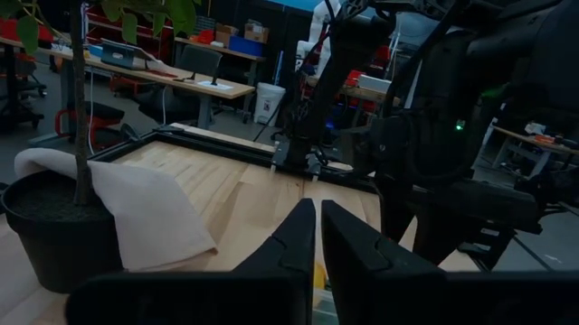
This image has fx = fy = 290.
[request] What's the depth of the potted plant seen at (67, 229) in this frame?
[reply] 26.9 centimeters
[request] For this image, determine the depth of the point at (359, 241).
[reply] 7.2 centimeters
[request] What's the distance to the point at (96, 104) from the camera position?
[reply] 316.2 centimeters
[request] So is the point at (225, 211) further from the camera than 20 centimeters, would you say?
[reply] Yes
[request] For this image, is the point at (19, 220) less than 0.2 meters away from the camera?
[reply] No
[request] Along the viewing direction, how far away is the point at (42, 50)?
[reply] 256.2 centimeters
